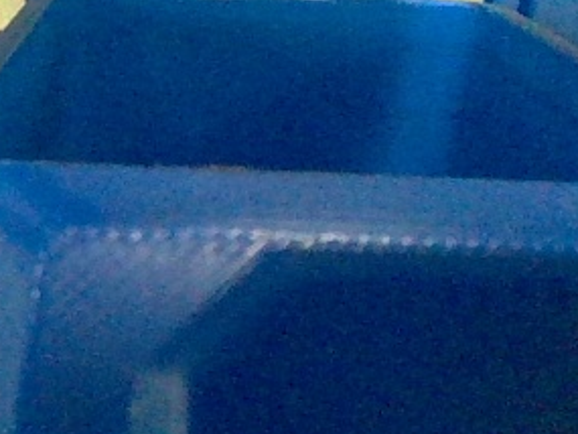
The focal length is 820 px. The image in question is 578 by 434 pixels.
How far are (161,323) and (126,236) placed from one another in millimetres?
12

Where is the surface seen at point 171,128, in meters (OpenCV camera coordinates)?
(-0.087, -0.065, 0.596)

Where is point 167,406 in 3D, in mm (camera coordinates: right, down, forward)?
(-12, 18, 80)

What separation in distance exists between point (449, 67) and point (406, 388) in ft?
1.736

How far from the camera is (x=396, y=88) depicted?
60.3 cm

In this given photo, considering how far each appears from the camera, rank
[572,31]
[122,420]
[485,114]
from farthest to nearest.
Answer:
[572,31], [485,114], [122,420]

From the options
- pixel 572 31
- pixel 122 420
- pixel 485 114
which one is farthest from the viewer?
pixel 572 31

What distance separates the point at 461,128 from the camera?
0.602 metres

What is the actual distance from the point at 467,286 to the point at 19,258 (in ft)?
0.175

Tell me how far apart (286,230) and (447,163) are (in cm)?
52.6

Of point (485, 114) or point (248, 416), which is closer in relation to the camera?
point (248, 416)

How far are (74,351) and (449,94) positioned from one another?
0.549 m

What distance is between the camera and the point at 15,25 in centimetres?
46.1

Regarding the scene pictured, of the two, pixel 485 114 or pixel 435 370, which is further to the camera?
pixel 485 114

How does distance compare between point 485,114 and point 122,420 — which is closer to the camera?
point 122,420

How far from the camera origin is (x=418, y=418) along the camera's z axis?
92 mm

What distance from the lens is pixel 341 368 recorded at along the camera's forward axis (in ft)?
0.308

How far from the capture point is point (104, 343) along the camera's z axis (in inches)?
3.26

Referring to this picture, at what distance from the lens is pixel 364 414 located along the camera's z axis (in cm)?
9.0

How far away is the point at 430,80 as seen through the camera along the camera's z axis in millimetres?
601

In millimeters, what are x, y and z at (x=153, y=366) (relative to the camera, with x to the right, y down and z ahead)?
(-14, 15, 83)

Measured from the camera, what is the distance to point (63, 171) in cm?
10.9

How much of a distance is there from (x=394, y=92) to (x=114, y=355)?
54.0 cm
